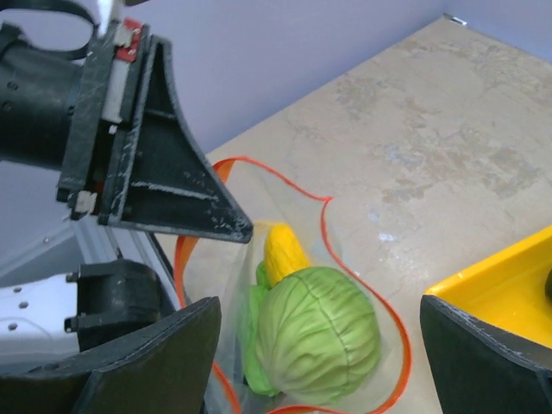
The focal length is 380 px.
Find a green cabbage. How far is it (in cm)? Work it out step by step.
Pixel: (318, 335)
Edges: (269, 291), (362, 383)
Apparent span = √((362 − 269)² + (383 − 291)²) = 131 px
Actual span ≈ 9.1 cm
Depth = focal length × actual span ÷ apparent span = 380 × 9.1 ÷ 131 = 26.4 cm
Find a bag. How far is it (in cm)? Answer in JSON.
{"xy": [280, 204], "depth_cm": 55.2}
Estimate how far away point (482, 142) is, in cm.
56.6
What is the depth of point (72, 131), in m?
0.166
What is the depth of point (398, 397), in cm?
37.6
